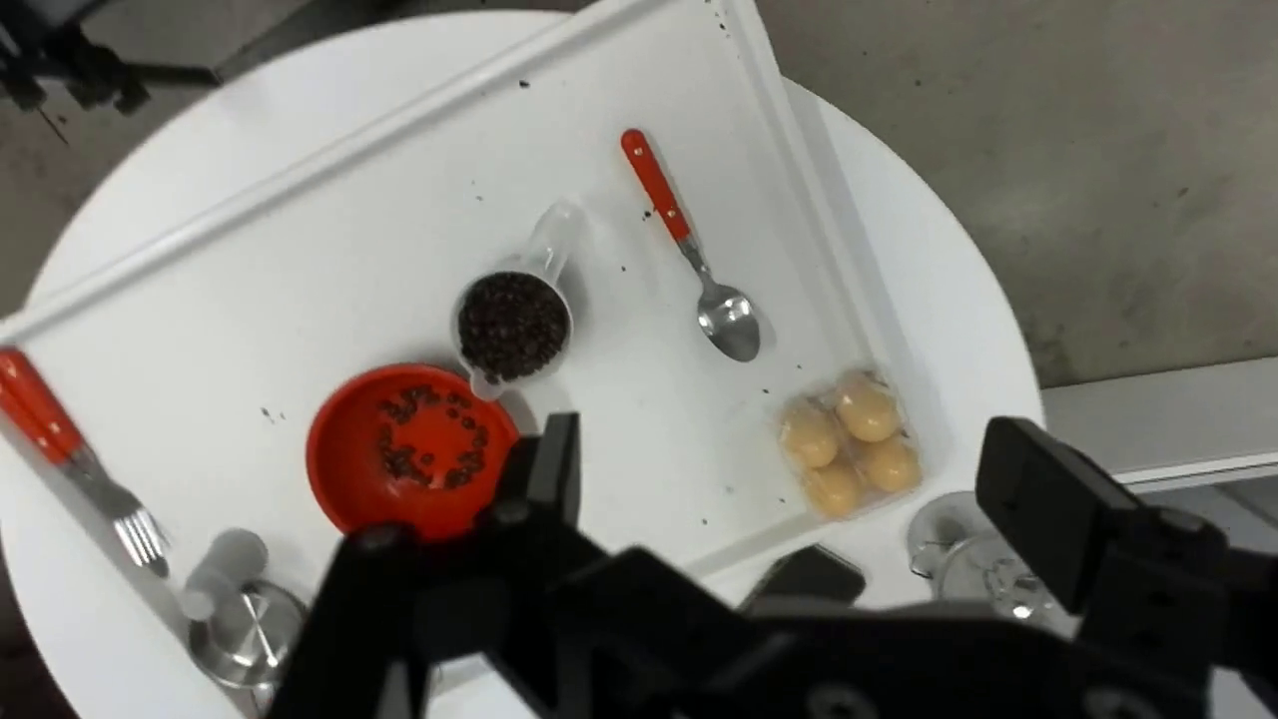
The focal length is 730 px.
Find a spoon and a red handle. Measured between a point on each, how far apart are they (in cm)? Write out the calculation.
Spoon: pixel (725, 308), depth ≈ 56.3 cm
Red handle: pixel (636, 146), depth ≈ 51.7 cm
Gap in the image plane ≈ 13.0 cm
Depth gap = 56.3 − 51.7 = 4.6 cm
Straight-line distance = √(gap in the image plane² + depth gap²) = √(13.0² + 4.6²) = 13.8 cm
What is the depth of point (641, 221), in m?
0.545
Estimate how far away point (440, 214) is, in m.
0.537
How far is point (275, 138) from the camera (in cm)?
51.8
